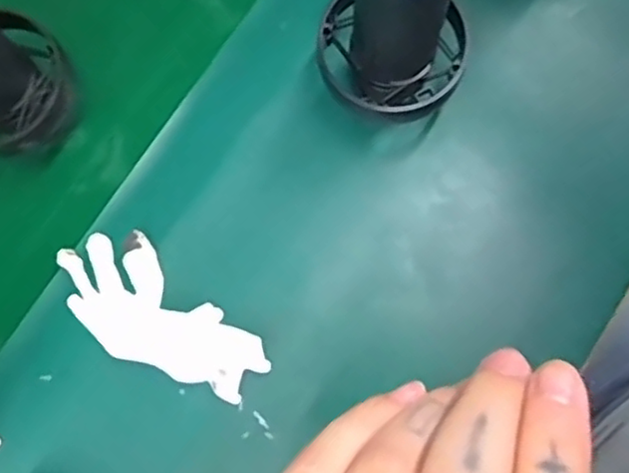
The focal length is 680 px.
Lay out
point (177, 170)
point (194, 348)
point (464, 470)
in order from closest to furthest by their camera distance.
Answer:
point (464, 470) < point (194, 348) < point (177, 170)

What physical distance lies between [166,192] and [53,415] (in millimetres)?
176

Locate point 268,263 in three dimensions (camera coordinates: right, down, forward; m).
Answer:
(-0.033, 0.020, 0.495)

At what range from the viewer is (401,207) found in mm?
497

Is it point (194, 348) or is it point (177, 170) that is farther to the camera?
point (177, 170)

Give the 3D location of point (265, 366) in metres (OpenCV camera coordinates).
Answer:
(-0.033, 0.087, 0.452)

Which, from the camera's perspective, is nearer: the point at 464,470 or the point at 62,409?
the point at 464,470

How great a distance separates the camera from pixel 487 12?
530mm

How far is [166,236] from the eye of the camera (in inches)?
19.28

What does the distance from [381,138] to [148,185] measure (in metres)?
0.18

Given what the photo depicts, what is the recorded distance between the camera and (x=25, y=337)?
47.7 cm

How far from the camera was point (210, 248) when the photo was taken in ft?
1.61

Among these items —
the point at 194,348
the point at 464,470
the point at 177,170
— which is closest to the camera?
the point at 464,470

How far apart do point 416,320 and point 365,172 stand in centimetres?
11.6

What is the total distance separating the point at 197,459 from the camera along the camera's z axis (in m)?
0.46

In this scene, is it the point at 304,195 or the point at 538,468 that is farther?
the point at 304,195

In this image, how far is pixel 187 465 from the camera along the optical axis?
0.46m

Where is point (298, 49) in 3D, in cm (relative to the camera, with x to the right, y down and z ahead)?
(-1.2, -14.5, 52.5)

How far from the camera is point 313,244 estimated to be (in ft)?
1.64

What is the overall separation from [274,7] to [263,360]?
0.913 feet

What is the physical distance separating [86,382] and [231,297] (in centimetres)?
11.8
